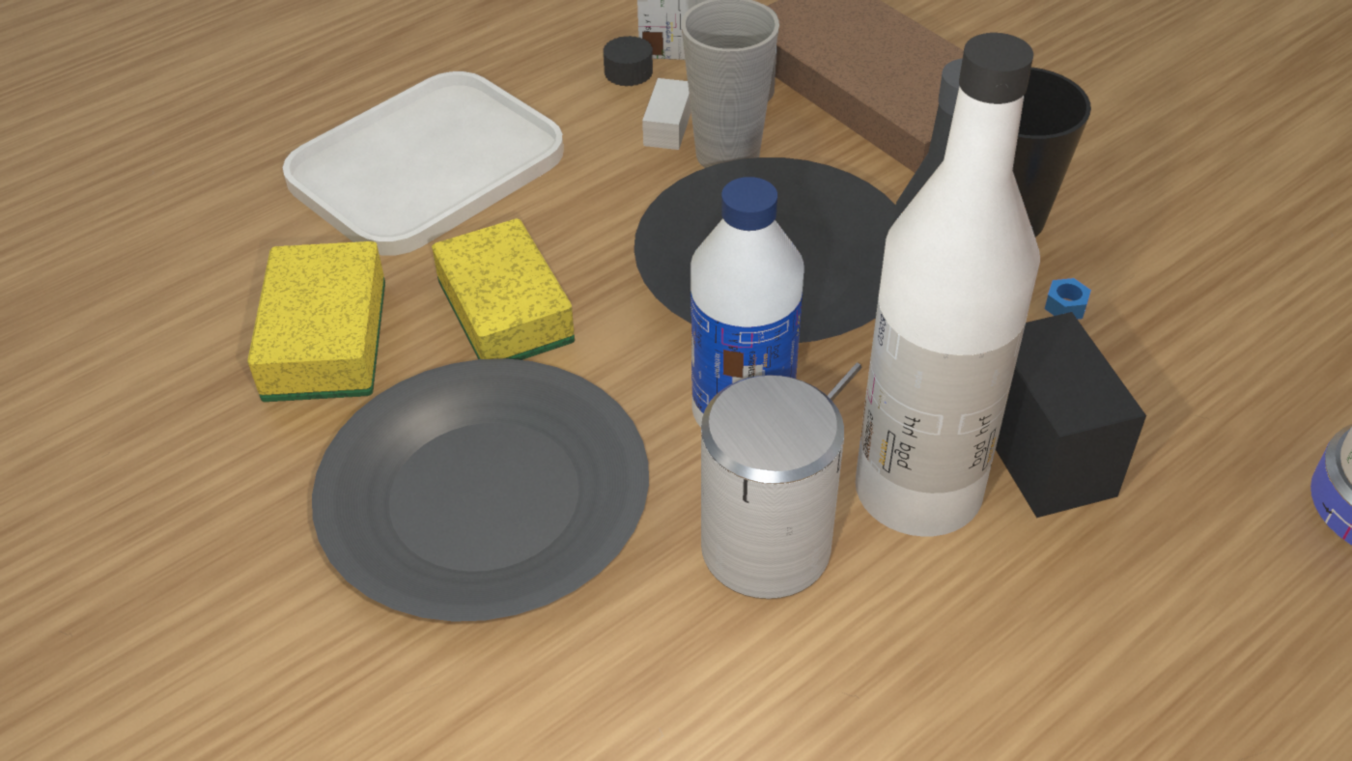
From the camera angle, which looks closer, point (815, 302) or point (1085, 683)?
point (1085, 683)

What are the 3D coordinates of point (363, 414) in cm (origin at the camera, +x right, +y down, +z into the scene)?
(-19.1, 2.1, 84.3)

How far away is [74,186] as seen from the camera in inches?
40.39

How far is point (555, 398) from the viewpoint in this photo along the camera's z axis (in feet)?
2.809

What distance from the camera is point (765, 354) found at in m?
0.790

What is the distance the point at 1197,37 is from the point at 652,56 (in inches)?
17.82

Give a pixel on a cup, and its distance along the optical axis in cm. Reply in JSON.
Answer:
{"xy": [728, 76], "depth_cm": 95.4}

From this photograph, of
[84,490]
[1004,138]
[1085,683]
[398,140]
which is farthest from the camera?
[398,140]

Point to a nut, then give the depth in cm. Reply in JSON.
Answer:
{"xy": [1068, 293], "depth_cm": 92.6}

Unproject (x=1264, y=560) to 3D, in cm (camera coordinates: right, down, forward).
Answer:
(33.3, 10.2, 78.1)

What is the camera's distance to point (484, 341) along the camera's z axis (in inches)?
34.23

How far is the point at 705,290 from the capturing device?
76.6 centimetres

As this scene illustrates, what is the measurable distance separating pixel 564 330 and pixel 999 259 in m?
0.331

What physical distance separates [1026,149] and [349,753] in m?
0.555

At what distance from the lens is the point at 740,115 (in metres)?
0.982

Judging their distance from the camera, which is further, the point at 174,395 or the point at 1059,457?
the point at 174,395

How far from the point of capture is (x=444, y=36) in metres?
1.157

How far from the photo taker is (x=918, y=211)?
2.173ft

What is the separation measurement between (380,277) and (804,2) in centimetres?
43.5
